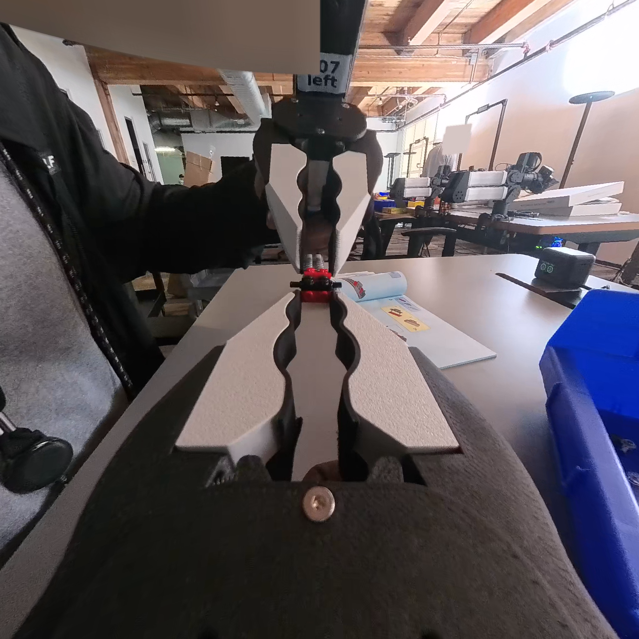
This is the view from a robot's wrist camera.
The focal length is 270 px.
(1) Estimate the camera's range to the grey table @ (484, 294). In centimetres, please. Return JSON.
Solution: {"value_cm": 47.9}
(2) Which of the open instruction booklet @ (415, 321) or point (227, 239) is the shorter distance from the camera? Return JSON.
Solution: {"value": "point (227, 239)"}
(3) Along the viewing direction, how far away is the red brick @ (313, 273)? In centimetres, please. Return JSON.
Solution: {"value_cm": 15.2}
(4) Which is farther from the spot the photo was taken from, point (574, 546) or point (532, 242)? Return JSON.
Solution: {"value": "point (532, 242)"}
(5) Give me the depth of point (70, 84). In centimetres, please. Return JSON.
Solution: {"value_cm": 390.1}
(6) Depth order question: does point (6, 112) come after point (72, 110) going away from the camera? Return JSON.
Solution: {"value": false}
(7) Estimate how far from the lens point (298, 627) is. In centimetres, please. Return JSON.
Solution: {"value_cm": 3.8}
